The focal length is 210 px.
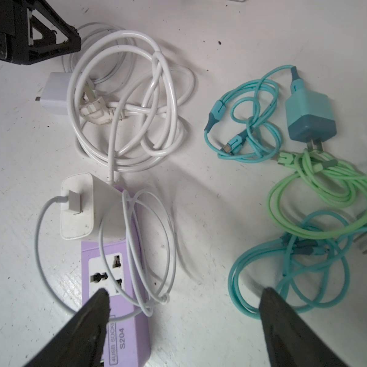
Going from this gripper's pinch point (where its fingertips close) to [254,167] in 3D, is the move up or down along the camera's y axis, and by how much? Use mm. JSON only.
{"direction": "up", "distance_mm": 65}

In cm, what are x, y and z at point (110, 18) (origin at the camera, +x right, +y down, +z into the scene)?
(-11.8, -25.2, 33.3)

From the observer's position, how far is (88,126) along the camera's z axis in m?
0.280

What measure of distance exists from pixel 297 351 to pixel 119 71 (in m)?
0.335

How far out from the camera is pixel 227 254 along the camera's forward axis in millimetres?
211

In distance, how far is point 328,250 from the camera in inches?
7.51

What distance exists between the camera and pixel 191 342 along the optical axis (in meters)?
0.195

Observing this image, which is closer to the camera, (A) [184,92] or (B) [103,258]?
(B) [103,258]

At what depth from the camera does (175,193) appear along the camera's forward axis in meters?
0.236

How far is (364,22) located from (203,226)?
1.066 ft

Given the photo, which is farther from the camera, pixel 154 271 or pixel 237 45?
pixel 237 45

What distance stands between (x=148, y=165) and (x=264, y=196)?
137 mm

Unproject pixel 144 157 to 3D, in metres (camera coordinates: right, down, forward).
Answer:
(-0.047, -0.030, 0.253)

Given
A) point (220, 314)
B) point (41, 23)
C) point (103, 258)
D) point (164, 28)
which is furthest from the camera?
point (164, 28)

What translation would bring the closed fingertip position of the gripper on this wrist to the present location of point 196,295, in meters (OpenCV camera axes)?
(0.012, 0.054, 0.110)

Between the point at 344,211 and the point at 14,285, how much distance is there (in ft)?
1.185

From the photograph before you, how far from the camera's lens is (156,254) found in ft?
0.727

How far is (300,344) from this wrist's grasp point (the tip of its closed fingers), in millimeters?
47

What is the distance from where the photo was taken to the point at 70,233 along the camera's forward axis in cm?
14.7

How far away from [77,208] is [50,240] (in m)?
0.135

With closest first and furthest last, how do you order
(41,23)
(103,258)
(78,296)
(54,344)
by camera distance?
(54,344) < (103,258) < (78,296) < (41,23)

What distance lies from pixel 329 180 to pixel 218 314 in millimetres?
171

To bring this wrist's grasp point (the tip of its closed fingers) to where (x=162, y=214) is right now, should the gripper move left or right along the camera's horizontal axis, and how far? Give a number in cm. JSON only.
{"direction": "left", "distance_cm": 2.3}

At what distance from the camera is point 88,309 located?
7.9 cm

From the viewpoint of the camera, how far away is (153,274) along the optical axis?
0.709 ft

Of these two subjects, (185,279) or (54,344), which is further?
(185,279)

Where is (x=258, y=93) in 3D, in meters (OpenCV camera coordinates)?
(0.092, -0.103, 0.250)
